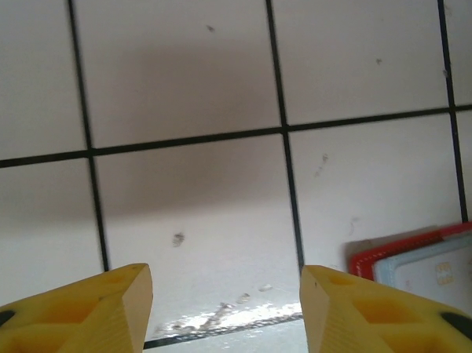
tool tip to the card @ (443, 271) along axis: 5.5 centimeters
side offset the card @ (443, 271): right 11.7 centimeters
